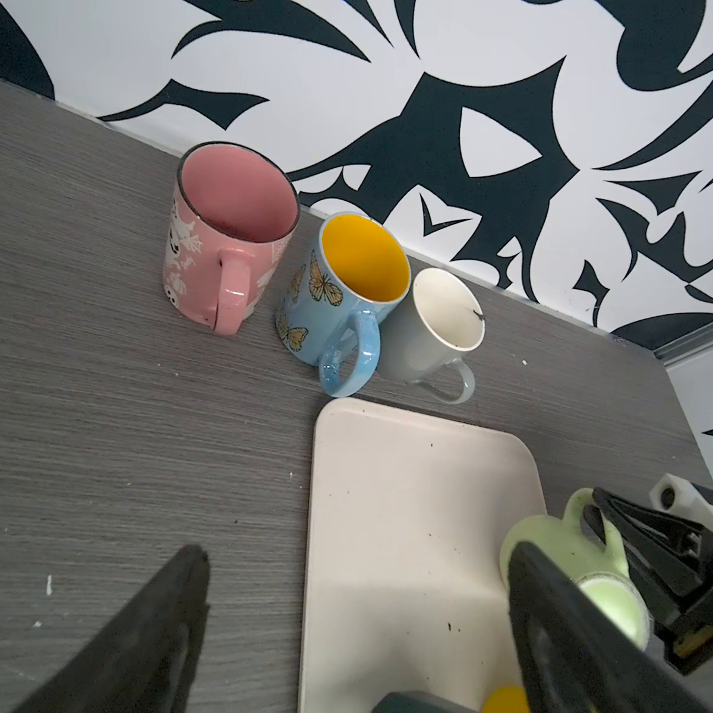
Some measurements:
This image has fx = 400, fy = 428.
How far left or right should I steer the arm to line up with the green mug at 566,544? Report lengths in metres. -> 0.169 m right
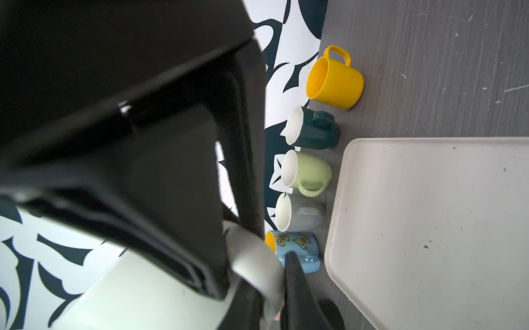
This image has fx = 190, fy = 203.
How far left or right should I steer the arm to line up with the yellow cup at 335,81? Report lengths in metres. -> 0.129 m right
